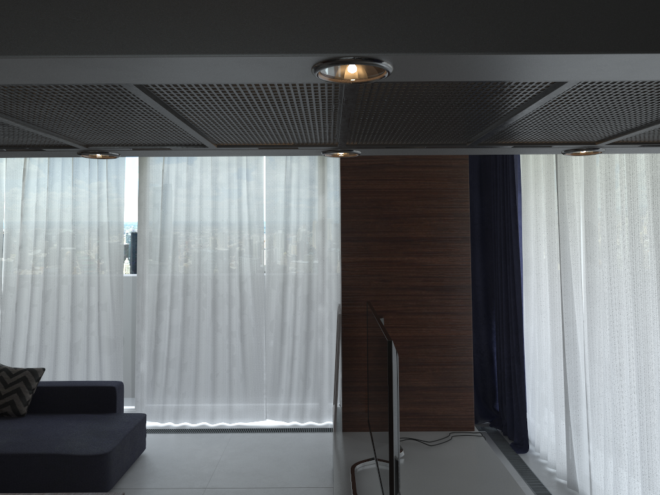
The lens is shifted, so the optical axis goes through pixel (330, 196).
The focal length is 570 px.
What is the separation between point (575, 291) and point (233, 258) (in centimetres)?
288

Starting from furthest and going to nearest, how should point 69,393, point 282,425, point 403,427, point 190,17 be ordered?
point 282,425
point 69,393
point 403,427
point 190,17

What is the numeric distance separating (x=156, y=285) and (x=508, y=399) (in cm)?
318

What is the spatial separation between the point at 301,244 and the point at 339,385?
1.29 metres

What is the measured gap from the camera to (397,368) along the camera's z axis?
219 cm

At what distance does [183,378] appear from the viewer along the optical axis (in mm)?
5067

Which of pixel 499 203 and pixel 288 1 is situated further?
pixel 499 203

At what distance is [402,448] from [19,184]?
420cm

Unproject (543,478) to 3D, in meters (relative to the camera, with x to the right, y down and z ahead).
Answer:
(1.47, 1.94, 3.91)

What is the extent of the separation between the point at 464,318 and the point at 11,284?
4.12 meters

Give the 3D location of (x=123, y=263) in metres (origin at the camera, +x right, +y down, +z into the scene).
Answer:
(-1.88, 0.61, 5.19)

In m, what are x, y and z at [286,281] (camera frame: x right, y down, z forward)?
(-0.39, 0.76, 5.10)

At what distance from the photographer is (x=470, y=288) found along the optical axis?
3.46m

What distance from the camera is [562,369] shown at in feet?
12.8

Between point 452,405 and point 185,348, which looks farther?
point 185,348

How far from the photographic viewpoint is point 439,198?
3499mm

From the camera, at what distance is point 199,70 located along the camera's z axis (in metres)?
0.37

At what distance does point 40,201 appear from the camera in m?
5.25

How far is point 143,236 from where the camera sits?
5171 mm

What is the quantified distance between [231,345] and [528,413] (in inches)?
101

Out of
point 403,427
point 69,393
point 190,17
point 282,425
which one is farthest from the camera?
point 282,425

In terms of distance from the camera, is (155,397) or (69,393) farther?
(155,397)

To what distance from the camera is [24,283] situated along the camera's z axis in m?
5.18
